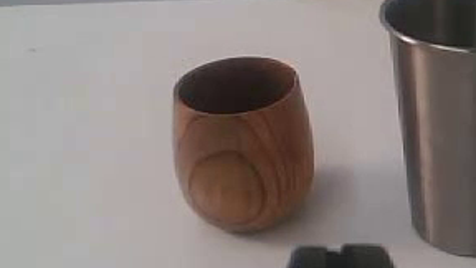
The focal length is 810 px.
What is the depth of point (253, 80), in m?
0.438
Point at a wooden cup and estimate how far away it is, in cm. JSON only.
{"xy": [240, 118], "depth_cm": 37.8}
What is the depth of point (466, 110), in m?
0.353
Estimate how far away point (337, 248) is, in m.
0.399
